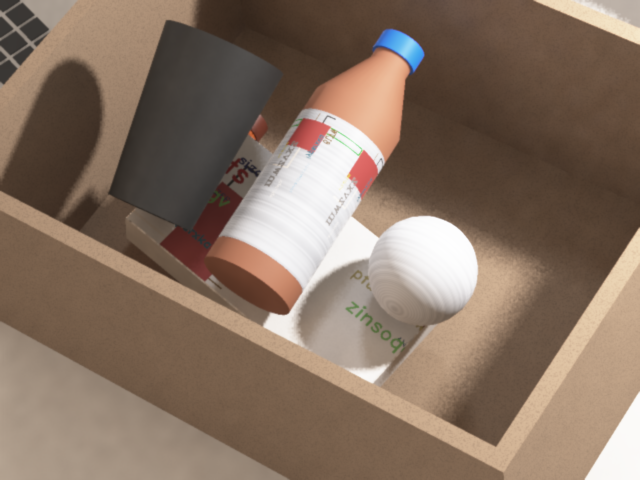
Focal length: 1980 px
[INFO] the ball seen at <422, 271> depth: 117.6 cm.
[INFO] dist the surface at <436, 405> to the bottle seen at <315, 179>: 17.7 cm.
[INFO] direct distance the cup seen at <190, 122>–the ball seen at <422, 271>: 16.5 cm.
